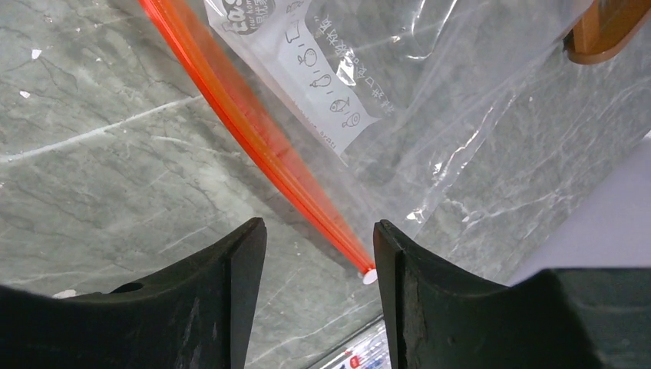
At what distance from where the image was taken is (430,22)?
0.23m

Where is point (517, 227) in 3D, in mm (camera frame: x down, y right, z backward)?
(57, 238, -424)

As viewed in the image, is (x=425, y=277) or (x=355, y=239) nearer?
(x=425, y=277)

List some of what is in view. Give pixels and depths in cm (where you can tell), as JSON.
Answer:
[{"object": "table", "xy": [92, 170], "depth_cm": 16.3}, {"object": "zipper", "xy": [256, 134]}]

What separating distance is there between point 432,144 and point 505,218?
0.19 m

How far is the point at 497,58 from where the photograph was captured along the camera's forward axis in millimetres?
274

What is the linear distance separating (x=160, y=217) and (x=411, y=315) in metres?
0.16

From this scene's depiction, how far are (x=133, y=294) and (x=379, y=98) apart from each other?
0.646 ft

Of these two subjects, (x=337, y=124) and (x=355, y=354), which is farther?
(x=355, y=354)

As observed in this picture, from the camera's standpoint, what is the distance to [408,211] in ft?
0.98

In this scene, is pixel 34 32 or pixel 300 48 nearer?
pixel 34 32

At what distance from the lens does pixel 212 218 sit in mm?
206

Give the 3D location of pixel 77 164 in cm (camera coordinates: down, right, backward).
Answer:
(-0.9, -12.2, -15.9)

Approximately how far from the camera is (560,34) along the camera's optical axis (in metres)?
0.30

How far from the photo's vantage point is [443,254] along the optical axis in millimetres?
360

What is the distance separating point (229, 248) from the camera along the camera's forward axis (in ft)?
0.34

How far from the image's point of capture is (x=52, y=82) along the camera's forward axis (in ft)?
0.47
